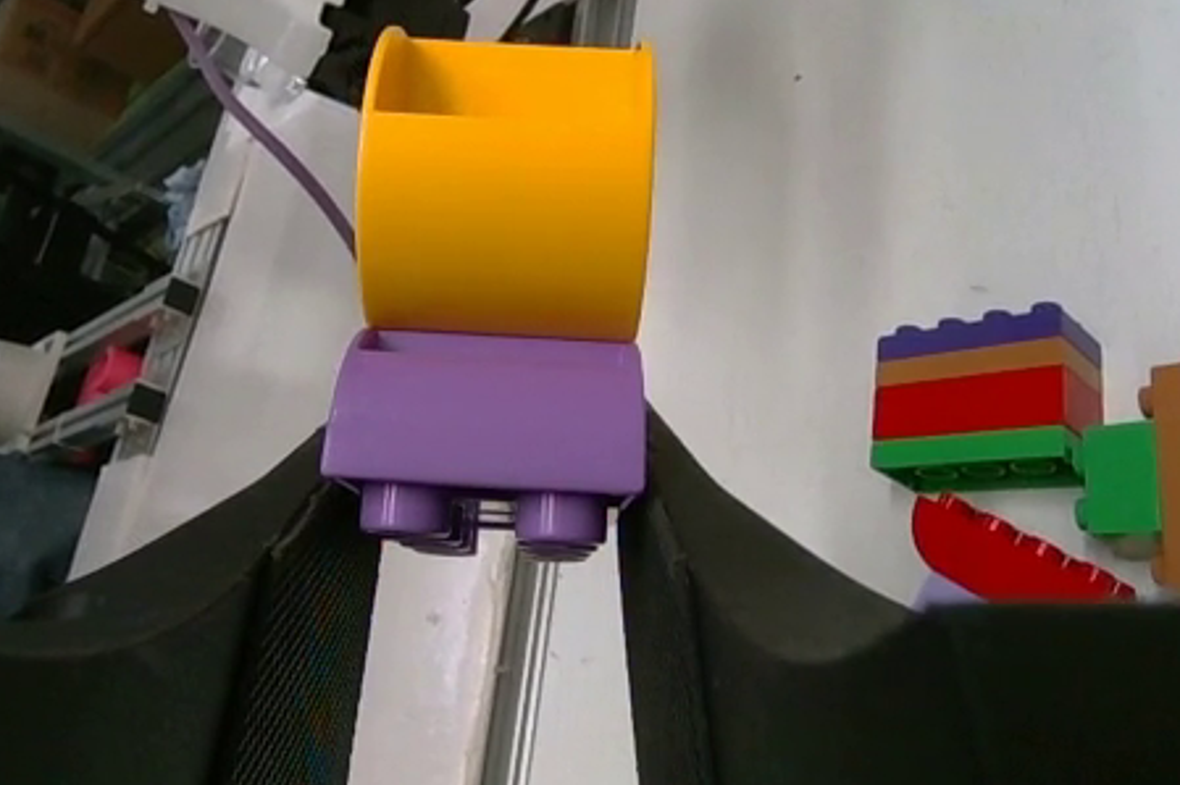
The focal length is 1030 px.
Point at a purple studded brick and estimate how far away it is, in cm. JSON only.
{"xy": [1047, 321], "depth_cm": 32.0}
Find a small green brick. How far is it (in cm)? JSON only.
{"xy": [1015, 458], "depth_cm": 31.1}
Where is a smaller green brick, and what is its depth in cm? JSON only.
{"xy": [1120, 473], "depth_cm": 28.6}
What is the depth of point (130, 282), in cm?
250.0
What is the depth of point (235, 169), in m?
1.041
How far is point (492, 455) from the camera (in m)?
0.101
